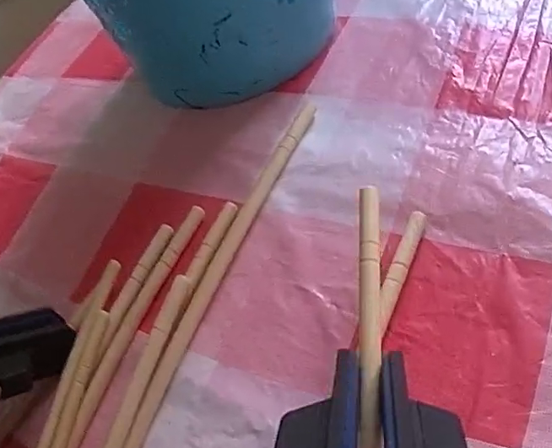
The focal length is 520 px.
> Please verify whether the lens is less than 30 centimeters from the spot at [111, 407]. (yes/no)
yes
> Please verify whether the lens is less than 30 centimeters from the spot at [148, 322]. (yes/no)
yes
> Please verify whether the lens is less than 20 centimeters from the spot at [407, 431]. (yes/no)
yes
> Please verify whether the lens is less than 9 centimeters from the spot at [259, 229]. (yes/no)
no
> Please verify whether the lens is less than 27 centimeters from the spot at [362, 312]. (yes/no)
yes
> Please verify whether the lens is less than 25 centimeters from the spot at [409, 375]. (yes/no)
yes
